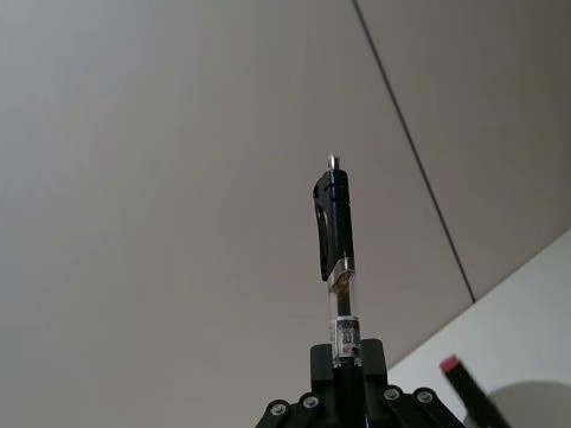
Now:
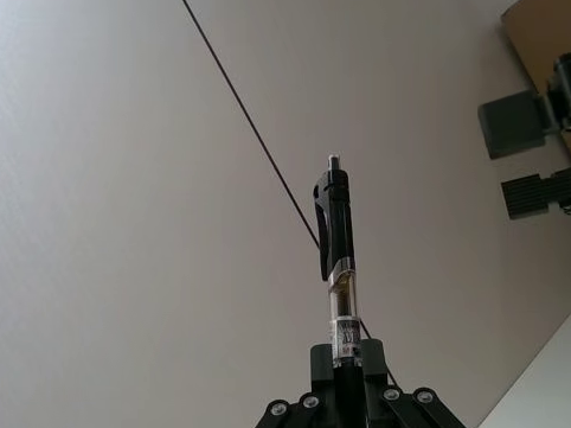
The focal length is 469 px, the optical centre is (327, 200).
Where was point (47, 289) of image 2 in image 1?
[111, 83]
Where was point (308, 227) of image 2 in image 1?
[374, 49]
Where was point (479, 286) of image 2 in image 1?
[544, 136]
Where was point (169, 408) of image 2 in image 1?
[227, 210]
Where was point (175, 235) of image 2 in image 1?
[236, 41]
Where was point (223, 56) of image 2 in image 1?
out of view
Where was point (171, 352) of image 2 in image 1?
[229, 159]
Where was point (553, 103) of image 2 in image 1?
moved
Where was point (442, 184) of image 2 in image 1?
[526, 19]
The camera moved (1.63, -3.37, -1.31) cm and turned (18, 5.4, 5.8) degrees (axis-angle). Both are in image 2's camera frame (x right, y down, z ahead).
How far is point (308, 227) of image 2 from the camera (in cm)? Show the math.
Match in image 1: (374, 49)
Lens distortion: small
Without the rotation = (374, 49) rotated by (-18, -5.4, -5.8) degrees = (321, 200)
Parallax in y = 200 - 227 = -27 px
Pixels from centre = 200 - 200 = 0 px
Depth = (focal length · move down - pixels from centre · move ahead) / parallax = (469 · (-3.37) - 0 · (-1.31)) / (-27) = (-1580.53 - 0) / (-27) = -1580.53 / (-27) = 58.5 cm
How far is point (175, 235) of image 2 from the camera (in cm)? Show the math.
Match in image 1: (236, 41)
Lens distortion: small
Without the rotation = (236, 41) rotated by (-18, -5.4, -5.8) degrees = (187, 204)
Parallax in y = 204 - 235 = -31 px
Pixels from centre = 204 - 200 = 4 px
Depth = (focal length · move down - pixels from centre · move ahead) / parallax = (469 · (-3.37) - 4 · (-1.31)) / (-31) = (-1580.53 - (-5.24)) / (-31) = -1575.29 / (-31) = 50.8 cm
